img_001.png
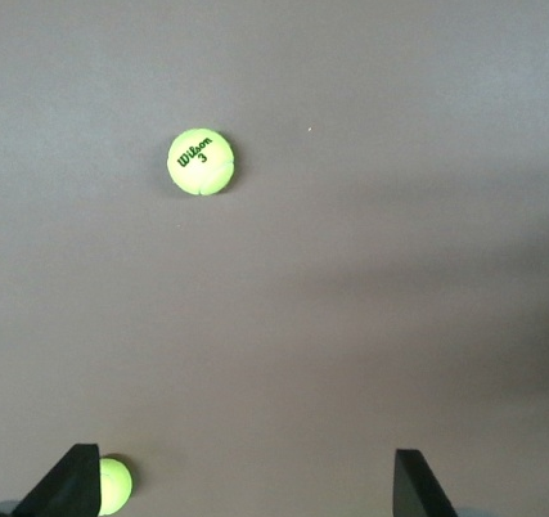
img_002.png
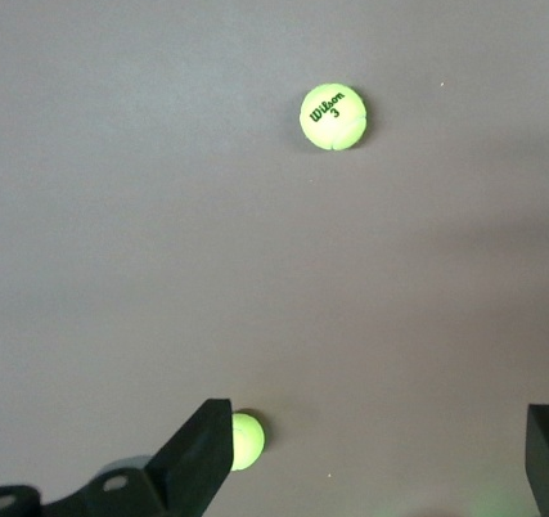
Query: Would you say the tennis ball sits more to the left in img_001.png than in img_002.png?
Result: Yes.
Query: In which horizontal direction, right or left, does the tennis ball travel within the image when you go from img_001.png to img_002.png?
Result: Right.
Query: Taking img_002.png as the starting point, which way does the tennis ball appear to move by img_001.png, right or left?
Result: Left.
